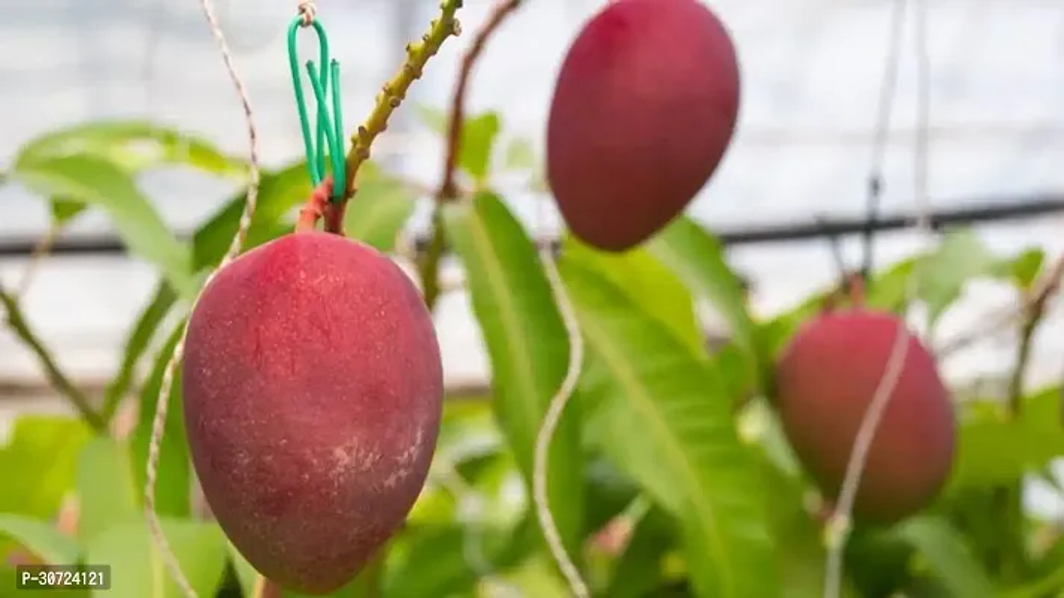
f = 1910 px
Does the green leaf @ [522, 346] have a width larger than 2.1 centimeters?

Yes

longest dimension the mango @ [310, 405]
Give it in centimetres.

11.1 centimeters

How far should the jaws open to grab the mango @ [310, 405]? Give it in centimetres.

7.9 centimeters

